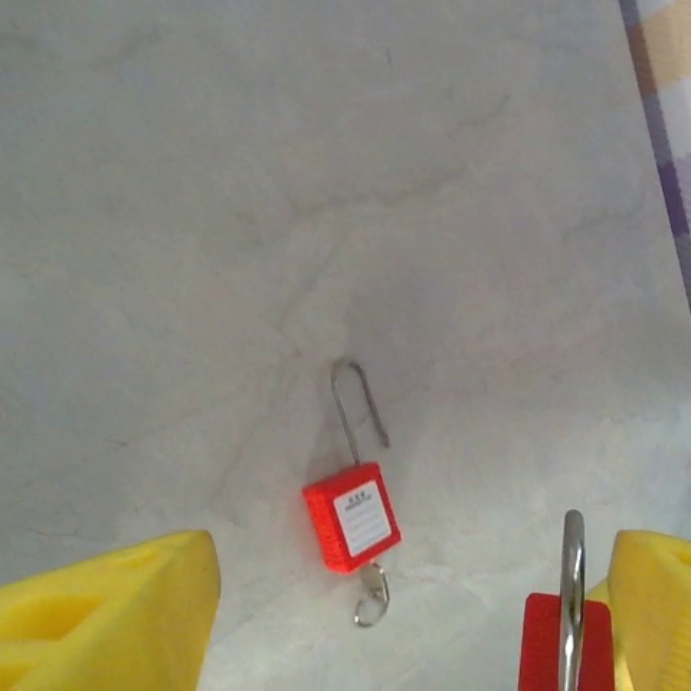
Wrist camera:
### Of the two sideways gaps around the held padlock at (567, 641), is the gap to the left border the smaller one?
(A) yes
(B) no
B

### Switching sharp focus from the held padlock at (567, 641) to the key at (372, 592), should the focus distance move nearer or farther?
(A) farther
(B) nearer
A

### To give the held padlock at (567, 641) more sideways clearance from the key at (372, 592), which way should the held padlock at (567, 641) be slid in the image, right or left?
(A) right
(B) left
A

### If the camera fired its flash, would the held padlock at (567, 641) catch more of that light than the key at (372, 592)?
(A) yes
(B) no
A

